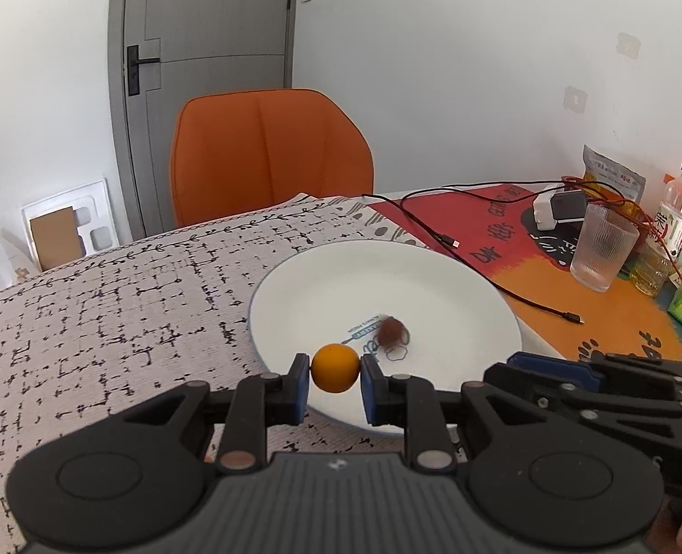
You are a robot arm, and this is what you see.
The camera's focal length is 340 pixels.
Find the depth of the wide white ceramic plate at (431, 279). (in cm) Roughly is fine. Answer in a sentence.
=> From where the picture was taken, the wide white ceramic plate at (431, 279) is about 31 cm away.
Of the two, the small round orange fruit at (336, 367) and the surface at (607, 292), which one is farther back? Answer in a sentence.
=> Given the small round orange fruit at (336, 367) and the surface at (607, 292), the farther one from the lens is the surface at (607, 292).
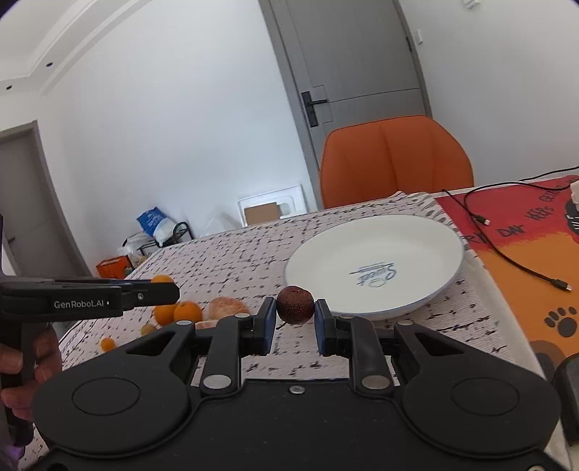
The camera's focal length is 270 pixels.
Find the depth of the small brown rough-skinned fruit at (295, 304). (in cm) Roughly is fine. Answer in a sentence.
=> From where the picture was taken, the small brown rough-skinned fruit at (295, 304) is about 13 cm away.
